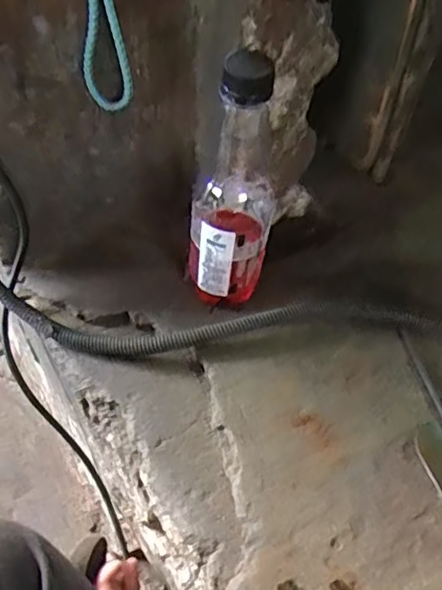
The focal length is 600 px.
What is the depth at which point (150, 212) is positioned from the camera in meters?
0.54

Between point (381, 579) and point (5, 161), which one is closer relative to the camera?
point (381, 579)

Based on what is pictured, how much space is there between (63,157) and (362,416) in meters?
0.30

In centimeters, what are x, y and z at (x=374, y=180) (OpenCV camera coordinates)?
(15.3, -11.2, 60.7)

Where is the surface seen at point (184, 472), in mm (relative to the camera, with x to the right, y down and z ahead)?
(-25, 124, 409)

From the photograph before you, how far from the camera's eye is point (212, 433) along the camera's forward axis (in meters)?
0.42

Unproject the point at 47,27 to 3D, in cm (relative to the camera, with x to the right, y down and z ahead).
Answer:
(-11.3, -17.2, 40.3)

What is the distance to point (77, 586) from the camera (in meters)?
0.37

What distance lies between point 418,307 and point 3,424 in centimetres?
45.5

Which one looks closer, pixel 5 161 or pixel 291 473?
pixel 291 473

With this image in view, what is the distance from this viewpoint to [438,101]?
2.138 feet

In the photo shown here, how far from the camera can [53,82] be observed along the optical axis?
17.16 inches

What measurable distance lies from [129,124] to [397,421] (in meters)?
0.30

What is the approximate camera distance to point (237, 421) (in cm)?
42.5

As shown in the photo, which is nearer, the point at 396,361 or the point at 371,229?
the point at 396,361

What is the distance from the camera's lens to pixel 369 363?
1.519ft

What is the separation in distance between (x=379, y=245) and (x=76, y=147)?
0.28m

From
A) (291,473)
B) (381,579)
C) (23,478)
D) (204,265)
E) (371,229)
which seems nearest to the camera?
(381,579)

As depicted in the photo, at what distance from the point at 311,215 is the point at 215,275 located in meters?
0.19

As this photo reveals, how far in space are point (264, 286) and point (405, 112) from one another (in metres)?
0.19

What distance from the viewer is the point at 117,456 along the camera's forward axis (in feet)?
1.49

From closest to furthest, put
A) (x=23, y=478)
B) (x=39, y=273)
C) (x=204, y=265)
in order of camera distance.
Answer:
1. (x=204, y=265)
2. (x=39, y=273)
3. (x=23, y=478)

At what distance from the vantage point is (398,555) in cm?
36.9
